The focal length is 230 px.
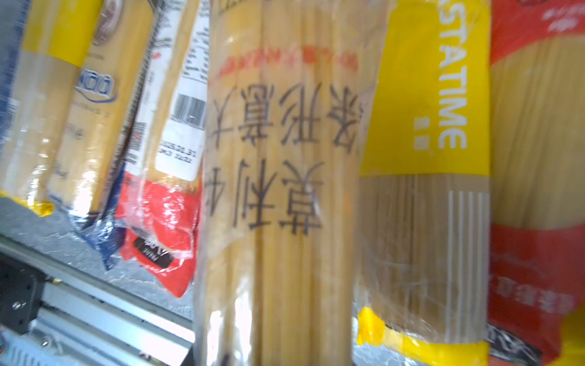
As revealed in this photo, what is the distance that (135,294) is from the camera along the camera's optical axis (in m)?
0.234

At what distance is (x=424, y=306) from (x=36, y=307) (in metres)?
0.407

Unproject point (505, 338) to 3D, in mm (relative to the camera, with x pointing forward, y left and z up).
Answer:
(164, -135, -93)

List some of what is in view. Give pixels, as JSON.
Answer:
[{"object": "clear spaghetti bag", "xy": [272, 198]}]

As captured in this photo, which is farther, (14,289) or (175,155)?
(14,289)

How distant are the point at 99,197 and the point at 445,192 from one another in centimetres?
27.4

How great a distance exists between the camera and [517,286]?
0.159 metres

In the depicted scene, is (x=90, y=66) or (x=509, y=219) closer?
(x=509, y=219)

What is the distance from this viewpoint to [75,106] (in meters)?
0.194

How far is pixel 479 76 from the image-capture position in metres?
0.172

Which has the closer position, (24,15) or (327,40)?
(327,40)

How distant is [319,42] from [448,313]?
0.171 m

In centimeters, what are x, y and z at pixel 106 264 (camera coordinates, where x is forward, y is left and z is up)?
(21.2, 18.6, -7.6)

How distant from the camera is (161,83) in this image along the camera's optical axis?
18.0 centimetres

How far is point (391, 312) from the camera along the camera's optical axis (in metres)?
0.169

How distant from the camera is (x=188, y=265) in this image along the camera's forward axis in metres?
0.196

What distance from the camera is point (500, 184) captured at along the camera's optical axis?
168 mm

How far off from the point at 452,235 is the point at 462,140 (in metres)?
0.058
